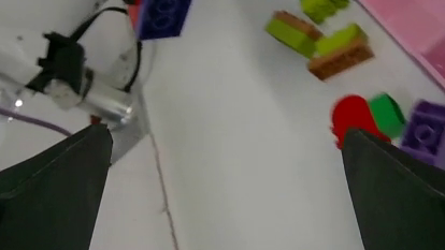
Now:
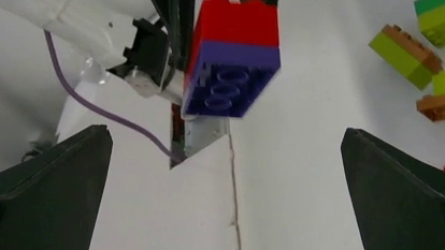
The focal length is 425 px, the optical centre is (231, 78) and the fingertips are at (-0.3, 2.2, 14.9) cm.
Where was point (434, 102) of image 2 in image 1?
[319, 61]
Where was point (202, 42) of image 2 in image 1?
out of view
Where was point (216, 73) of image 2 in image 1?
out of view
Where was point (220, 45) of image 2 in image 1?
out of view
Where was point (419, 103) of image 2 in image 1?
[308, 64]
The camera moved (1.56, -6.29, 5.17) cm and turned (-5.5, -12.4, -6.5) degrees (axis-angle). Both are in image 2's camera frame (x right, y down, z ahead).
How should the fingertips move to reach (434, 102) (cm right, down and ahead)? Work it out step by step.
Match in image 1: (319, 61)
Lens distortion: small
With the camera's turn undone = (319, 61) rotated by (5.5, 12.4, 6.5) degrees = (426, 33)
Shift in y = 33 − 102 = -69 px
Pixels from centre = 33 − 78 = -45 px
Depth = (focal length × move down − pixels from centre × move ahead) ÷ shift = (425 × (-6.29) − (-45) × 5.17) ÷ (-69) = (-2673.25 − (-232.65)) ÷ (-69) = -2440.6 ÷ (-69) = 35.4 cm
Right of the camera ≈ 17.1 cm
Down from the camera ≈ 2.1 cm
Offset = (right, down, depth) − fingertips = (17.1, 2.1, 35.4) − (-0.3, 2.2, 14.9) = (17.4, -0.1, 20.5) cm
Between the fingers? no
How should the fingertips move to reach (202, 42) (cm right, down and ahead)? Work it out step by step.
Match in image 1: out of view, so can't triangulate
Depth by eye ≈ 16.2 cm
Right of the camera = (x − centre x) × depth ÷ focal length = (202 − 231) × 16.2 ÷ 425 = -1.1 cm
Down from the camera = (y − centre y) × depth ÷ focal length = (42 − 78) × 16.2 ÷ 425 = -1.4 cm
Offset = (right, down, depth) − fingertips = (-1.1, -1.4, 16.2) − (-0.3, 2.2, 14.9) = (-0.8, -3.6, 1.3) cm
Between the fingers? no
